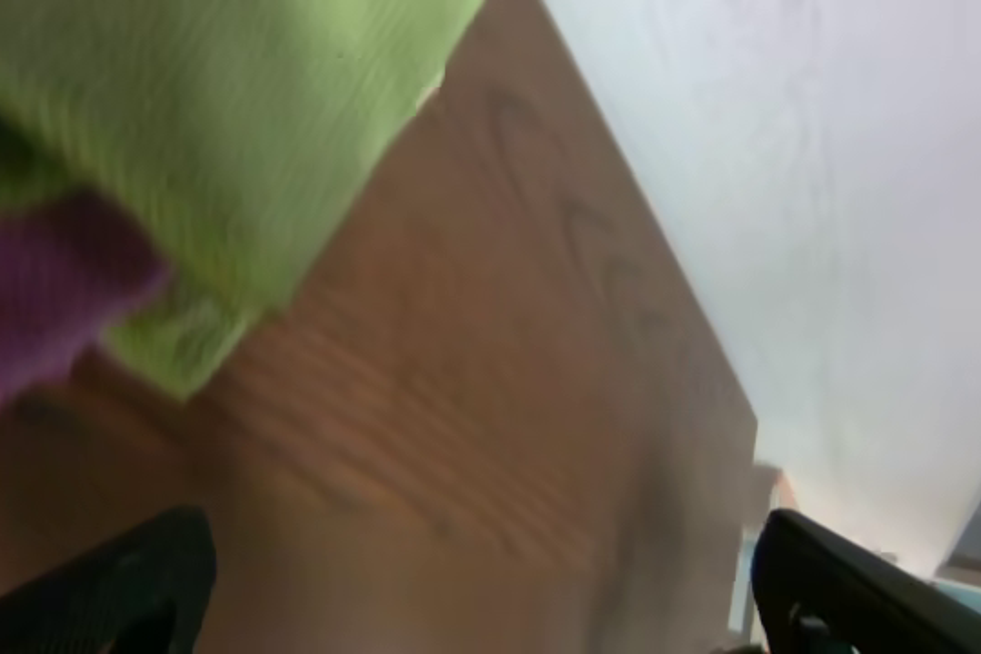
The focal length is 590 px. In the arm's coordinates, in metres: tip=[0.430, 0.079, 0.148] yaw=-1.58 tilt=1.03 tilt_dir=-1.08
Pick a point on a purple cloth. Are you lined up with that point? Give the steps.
Purple cloth: at (11, 293)
Where the gripper would land if it went straight down: (62, 420)
Error right in the picture ≈ -0.041 m
Error up in the picture ≈ 0.039 m
Picture right, in the arm's axes = (cos(yaw), sin(yaw)) = (cos(-1.58), sin(-1.58)) = (-0.009, -1.000)
Picture up, in the arm's axes = (-sin(yaw), cos(yaw)) = (1.000, -0.009)
Move = error right · picture right + error up · picture up = -0.041 · (-0.009, -1.000) + 0.039 · (1.000, -0.009) = (0.039, 0.041) m
Target = tip + move = (0.430, 0.079) + (0.039, 0.041) = (0.469, 0.120) m
Length of the move = √(0.039² + 0.041²) = 0.057 m
Lined up (within 0.02 m)? 0.057 ≥ 0.02, so no
